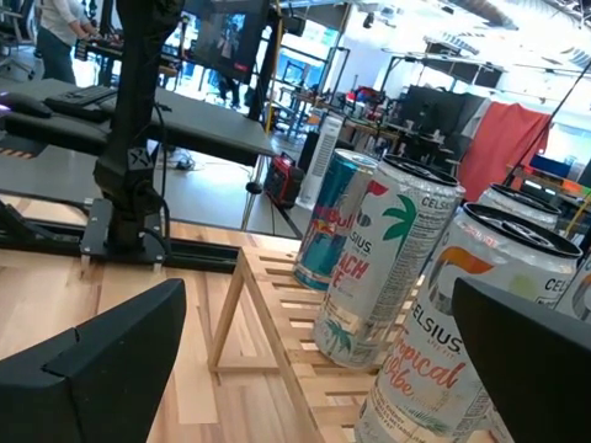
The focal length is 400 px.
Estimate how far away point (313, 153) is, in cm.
395.0
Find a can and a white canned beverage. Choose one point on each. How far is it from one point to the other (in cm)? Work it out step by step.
Can: pixel (351, 170), depth ~ 35.4 cm
White canned beverage: pixel (414, 195), depth ~ 25.4 cm
Difference in the image plane ~ 3.8 cm
Depth difference = 35.4 - 25.4 = 10.0 cm
Total distance = sqrt(difference in the image plane**2 + depth difference**2) = sqrt(3.8**2 + 10.0**2) = 10.7 cm
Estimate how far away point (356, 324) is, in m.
0.290
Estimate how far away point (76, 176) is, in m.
2.944
